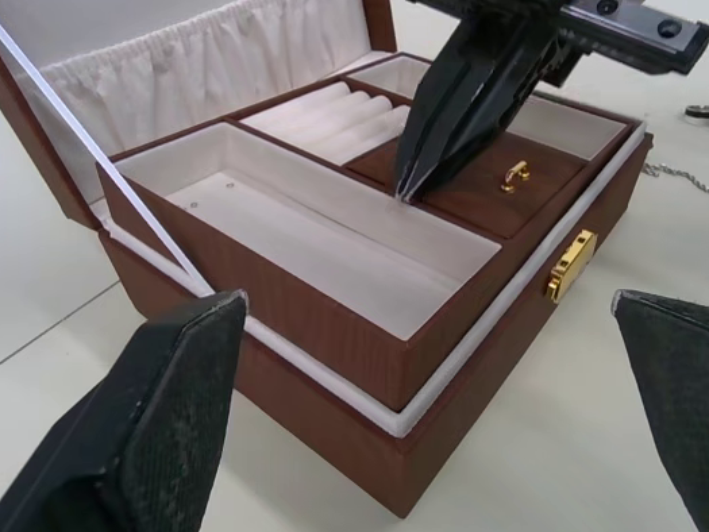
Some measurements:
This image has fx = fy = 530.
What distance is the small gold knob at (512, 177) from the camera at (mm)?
Around 217 mm.
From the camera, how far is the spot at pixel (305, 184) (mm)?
About 234 mm from the camera.
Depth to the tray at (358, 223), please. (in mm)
Roughly 220 mm.
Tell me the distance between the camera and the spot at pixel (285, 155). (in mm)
237 mm.
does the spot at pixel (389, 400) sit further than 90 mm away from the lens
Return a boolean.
True
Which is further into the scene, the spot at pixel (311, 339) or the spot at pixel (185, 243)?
The spot at pixel (185, 243) is the farther one.
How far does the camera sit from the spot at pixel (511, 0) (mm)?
About 170 mm.
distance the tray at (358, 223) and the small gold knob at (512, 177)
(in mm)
I'd say 67 mm.
